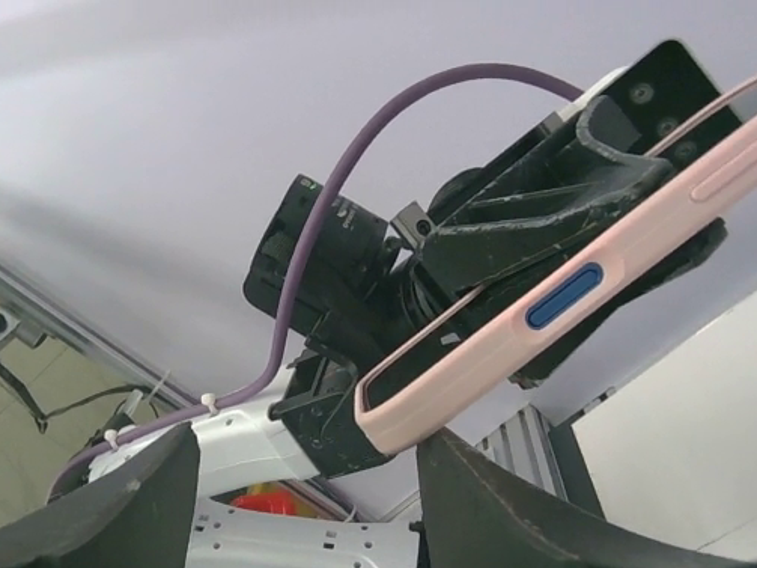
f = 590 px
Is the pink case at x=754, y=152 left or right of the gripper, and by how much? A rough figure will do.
9 cm to the right
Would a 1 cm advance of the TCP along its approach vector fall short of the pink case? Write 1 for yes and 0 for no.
1
